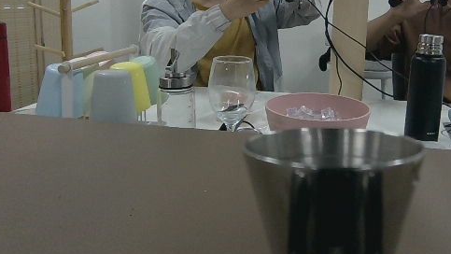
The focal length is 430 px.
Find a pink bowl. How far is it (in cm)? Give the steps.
Location: (352, 110)
Opposite edges: (266, 112), (370, 109)
Span in pixels = sqrt((370 - 266)^2 + (112 - 109)^2) = 104 px
True span: about 19.9 cm
Depth = focal length * true span / span in pixels = 430 * 19.9 / 104 = 82.3 cm
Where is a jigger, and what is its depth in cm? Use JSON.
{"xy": [333, 189], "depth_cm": 19.9}
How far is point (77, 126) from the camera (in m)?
0.616
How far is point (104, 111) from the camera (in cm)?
70.1
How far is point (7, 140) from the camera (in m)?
0.552
